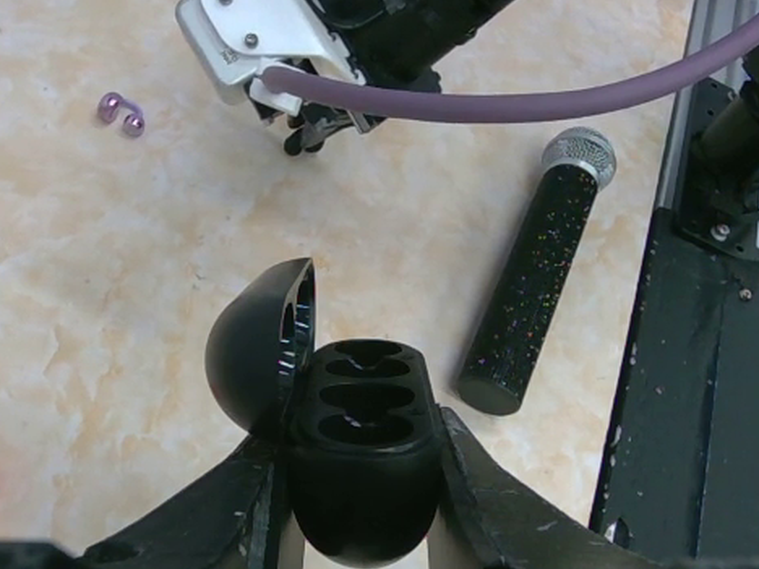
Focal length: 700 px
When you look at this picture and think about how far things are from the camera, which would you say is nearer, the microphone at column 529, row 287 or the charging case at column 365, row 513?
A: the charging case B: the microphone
A: the charging case
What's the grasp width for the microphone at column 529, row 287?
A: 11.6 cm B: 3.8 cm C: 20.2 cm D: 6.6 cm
B: 3.8 cm
